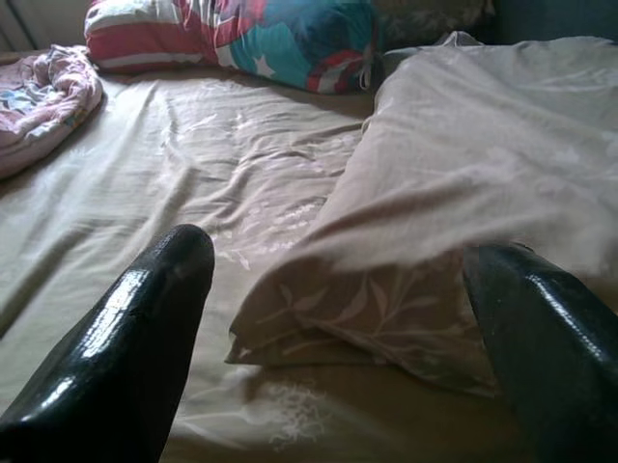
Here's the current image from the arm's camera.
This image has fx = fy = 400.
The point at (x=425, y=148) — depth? About 432 mm
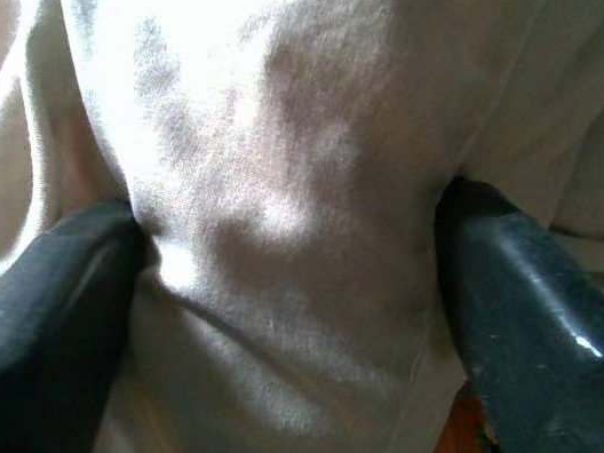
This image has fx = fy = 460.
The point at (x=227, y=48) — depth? About 71 mm
